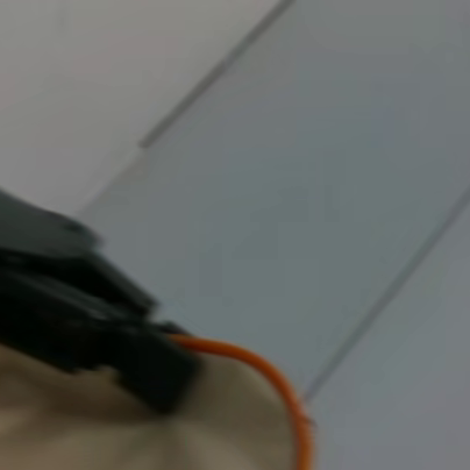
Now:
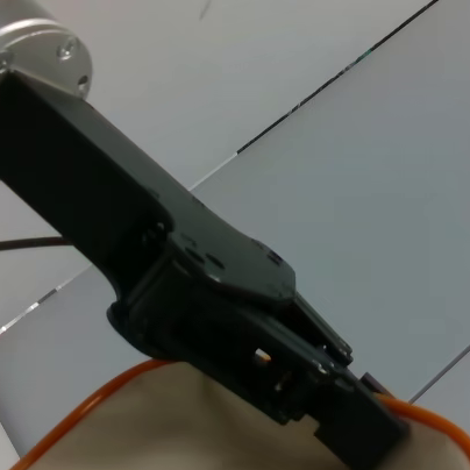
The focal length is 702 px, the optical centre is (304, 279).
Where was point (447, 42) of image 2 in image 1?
[325, 31]
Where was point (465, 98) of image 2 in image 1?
[347, 82]
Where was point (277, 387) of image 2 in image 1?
[65, 341]
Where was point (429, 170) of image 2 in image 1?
[319, 155]
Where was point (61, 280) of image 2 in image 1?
out of view
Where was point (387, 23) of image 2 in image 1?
[266, 19]
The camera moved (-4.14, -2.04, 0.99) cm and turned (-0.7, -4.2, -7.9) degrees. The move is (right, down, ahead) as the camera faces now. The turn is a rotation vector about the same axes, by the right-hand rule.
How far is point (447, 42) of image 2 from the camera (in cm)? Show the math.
In image 1: (325, 31)
Lens distortion: small
Corrected for the turn = (325, 31) rotated by (0.7, 4.2, 7.9) degrees = (412, 29)
Disparity in x = 412 - 447 = -35 px
Pixels from centre = 412 - 304 = 108 px
Depth = (focal length * move right - pixels from centre * move ahead) / disparity = (702 * (-4.14) - 108 * 0.99) / (-35) = (-2906.28 - 106.92) / (-35) = -3013.2 / (-35) = 86.1 cm
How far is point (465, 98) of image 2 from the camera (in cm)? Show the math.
In image 1: (347, 82)
Lens distortion: small
Corrected for the turn = (347, 82) rotated by (0.7, 4.2, 7.9) degrees = (427, 82)
Disparity in x = 427 - 465 = -38 px
Pixels from centre = 427 - 304 = 123 px
Depth = (focal length * move right - pixels from centre * move ahead) / disparity = (702 * (-4.14) - 123 * 0.99) / (-38) = (-2906.28 - 121.77) / (-38) = -3028.05 / (-38) = 79.7 cm
